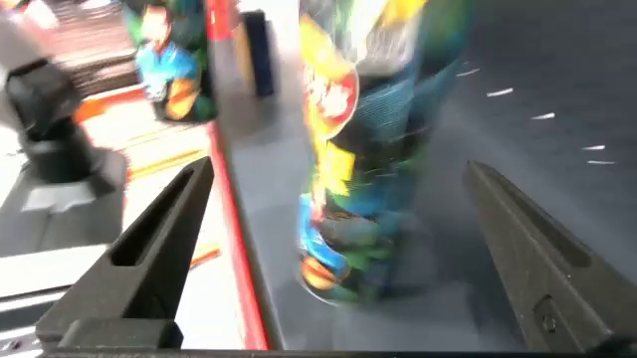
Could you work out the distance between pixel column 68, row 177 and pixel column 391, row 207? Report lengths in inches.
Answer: Pixel column 68, row 177 and pixel column 391, row 207 are 17.8 in apart.
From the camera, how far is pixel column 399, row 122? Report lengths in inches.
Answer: The estimated depth of pixel column 399, row 122 from the camera is 5.3 in.
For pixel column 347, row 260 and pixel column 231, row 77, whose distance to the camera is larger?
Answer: Comparing pixel column 347, row 260 with pixel column 231, row 77, the object at greater depth is pixel column 231, row 77.
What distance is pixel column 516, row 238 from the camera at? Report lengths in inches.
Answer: The z-distance from the camera to pixel column 516, row 238 is 3.5 in.
